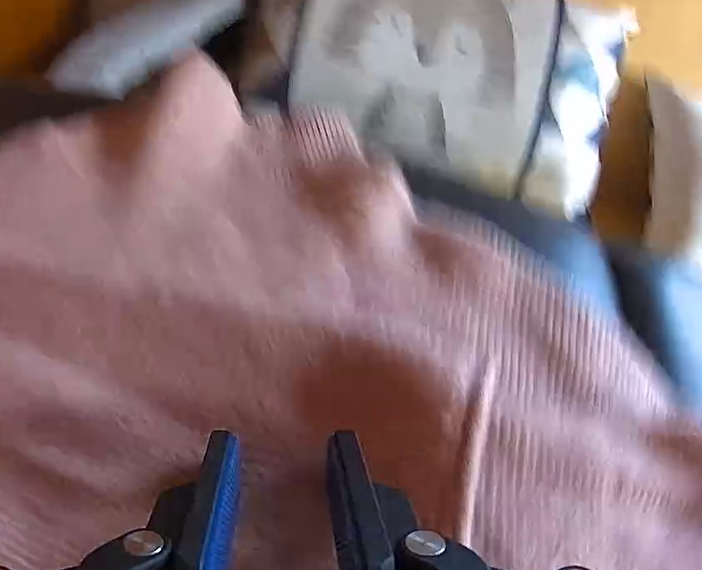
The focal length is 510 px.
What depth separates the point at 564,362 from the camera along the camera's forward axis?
0.517ft

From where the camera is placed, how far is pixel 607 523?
0.121 m

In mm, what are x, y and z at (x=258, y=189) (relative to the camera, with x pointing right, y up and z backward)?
(-37, 39, -202)

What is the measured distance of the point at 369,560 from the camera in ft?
0.241

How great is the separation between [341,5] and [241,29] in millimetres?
163

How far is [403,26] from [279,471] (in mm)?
579

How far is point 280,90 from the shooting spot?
2.008 feet

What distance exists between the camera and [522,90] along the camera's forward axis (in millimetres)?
574

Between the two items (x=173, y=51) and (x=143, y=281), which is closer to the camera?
(x=143, y=281)

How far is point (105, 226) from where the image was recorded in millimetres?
174

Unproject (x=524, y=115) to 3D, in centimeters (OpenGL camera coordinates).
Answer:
(21.6, 20.6, -58.2)

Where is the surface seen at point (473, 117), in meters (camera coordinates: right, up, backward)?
(0.152, 0.202, -0.589)

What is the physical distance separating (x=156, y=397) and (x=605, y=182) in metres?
0.719

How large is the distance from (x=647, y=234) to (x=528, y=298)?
0.579 metres

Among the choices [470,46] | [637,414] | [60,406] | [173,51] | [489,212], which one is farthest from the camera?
[470,46]

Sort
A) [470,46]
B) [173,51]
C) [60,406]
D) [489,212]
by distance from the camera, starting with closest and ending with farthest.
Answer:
1. [60,406]
2. [489,212]
3. [173,51]
4. [470,46]

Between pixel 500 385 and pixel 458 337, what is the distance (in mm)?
20

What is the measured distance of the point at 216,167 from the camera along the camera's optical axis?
0.693ft

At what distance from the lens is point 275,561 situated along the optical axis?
10.3cm

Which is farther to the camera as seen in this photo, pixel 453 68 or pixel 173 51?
pixel 453 68

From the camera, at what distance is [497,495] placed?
0.397ft

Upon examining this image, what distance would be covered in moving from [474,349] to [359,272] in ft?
0.152

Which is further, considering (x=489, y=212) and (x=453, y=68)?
(x=453, y=68)
